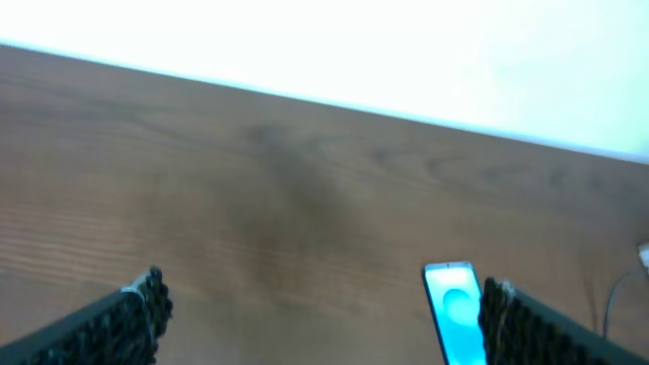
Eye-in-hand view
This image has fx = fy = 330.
range to the phone at (x=451, y=284) from gripper tips - 0.391 m
